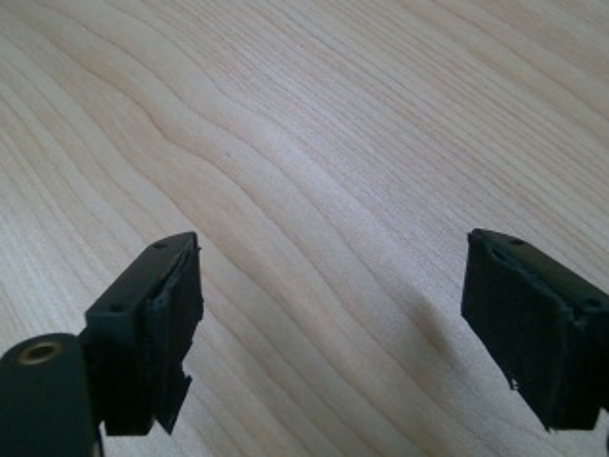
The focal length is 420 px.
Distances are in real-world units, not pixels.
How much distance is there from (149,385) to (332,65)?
0.131 metres

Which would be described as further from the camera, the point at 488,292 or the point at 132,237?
the point at 132,237

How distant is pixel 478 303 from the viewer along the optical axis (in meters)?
0.091

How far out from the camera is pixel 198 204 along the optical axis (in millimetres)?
136

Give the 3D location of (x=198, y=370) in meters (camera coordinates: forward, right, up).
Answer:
(0.115, -0.030, -0.040)

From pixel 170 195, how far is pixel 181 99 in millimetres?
40

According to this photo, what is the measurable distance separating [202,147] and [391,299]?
8.2 centimetres

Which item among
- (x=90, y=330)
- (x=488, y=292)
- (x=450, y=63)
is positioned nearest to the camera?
(x=90, y=330)

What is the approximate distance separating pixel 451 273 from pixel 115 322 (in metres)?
0.095

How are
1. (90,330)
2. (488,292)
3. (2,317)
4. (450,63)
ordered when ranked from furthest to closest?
(450,63), (2,317), (488,292), (90,330)

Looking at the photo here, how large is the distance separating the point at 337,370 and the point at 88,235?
0.294ft

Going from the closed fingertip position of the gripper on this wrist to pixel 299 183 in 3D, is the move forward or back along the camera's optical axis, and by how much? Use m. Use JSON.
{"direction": "forward", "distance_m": 0.025}

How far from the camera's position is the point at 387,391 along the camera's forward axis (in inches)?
4.41

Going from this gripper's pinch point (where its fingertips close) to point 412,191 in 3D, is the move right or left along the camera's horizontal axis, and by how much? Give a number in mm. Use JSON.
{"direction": "right", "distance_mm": 28}

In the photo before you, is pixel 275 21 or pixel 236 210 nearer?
pixel 236 210

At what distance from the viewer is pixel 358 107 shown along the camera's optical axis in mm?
149

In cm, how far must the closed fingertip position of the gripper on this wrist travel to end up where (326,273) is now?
1.5

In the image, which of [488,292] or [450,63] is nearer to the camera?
[488,292]

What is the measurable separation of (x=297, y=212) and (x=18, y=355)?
87 millimetres

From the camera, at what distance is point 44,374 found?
0.057 meters

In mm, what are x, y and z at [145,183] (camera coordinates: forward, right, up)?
(140, -54, 15)

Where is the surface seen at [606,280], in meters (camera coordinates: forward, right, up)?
(0.121, 0.088, -0.015)

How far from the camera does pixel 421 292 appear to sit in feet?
0.400

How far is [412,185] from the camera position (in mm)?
136

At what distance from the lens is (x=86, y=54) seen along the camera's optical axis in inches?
6.51

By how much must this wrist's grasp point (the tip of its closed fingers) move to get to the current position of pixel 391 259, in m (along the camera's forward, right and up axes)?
(0.014, 0.019, -0.003)

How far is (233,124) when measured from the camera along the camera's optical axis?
148 mm
